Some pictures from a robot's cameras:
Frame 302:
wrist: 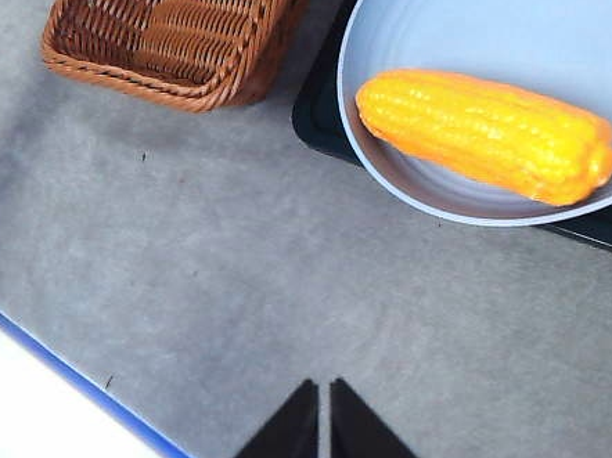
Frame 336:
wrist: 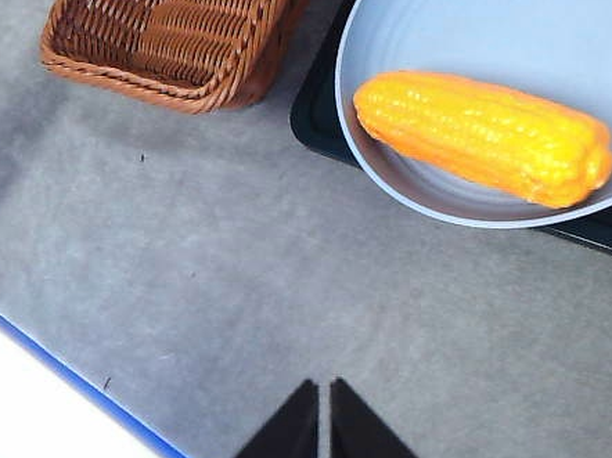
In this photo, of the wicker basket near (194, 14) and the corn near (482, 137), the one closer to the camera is the corn.
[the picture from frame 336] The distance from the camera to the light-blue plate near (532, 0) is 336 mm.
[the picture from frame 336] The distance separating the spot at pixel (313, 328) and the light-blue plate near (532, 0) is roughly 213 mm.
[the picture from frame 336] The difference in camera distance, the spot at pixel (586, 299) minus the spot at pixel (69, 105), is -236 mm.
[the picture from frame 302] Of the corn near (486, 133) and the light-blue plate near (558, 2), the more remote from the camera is the light-blue plate.
